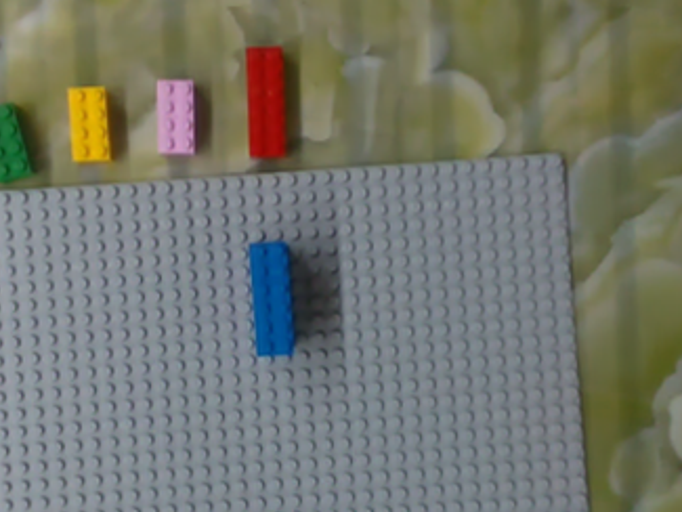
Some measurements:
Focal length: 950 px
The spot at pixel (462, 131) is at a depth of 43 centimetres.
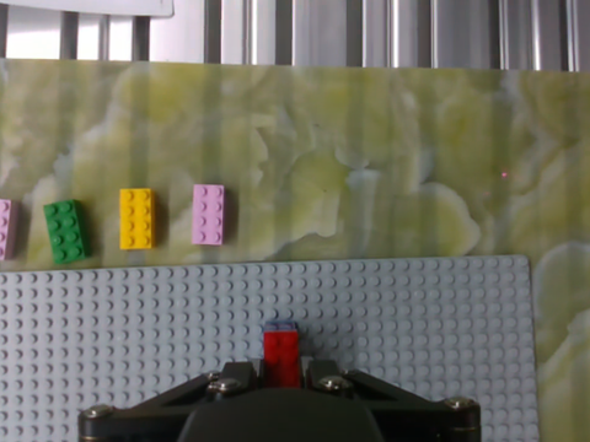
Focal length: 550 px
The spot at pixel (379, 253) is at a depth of 30 centimetres.
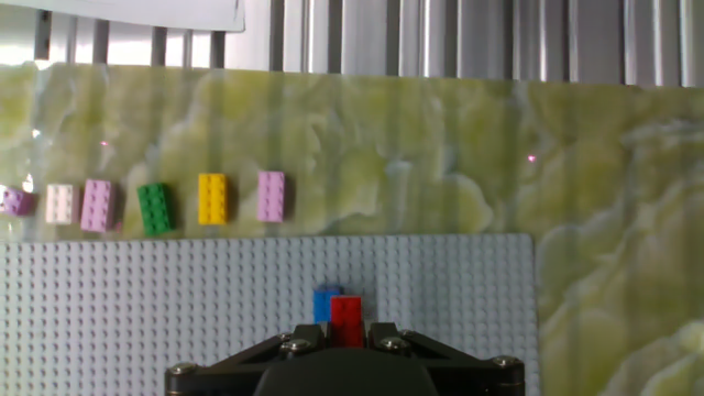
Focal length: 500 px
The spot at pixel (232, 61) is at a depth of 34 centimetres.
